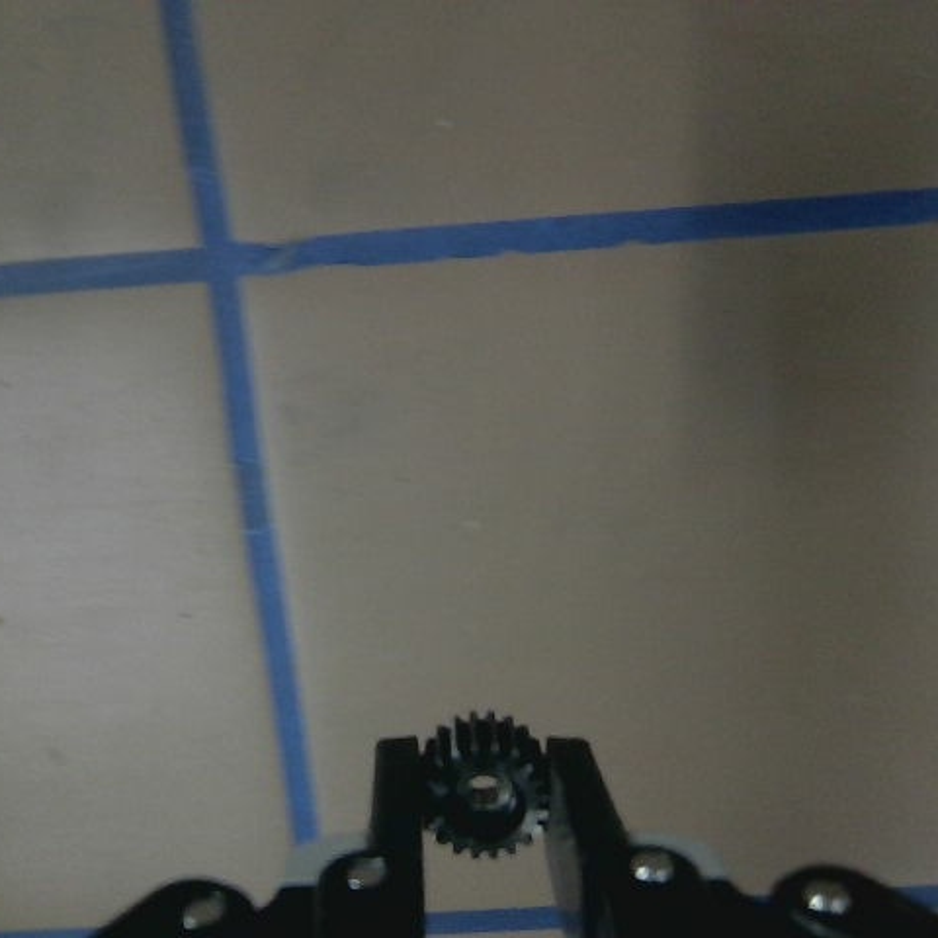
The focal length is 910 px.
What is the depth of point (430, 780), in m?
0.14
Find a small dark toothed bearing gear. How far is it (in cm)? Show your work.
Location: (485, 770)
Opposite edges: (482, 718), (490, 855)
Span in pixels = √((490 − 482)² + (855 − 718)²) = 137 px
True span ≈ 2.1 cm
Distance = focal length × true span ÷ span in pixels = 910 × 2.1 ÷ 137 = 13.9 cm
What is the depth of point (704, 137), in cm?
25.4
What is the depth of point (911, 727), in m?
0.30
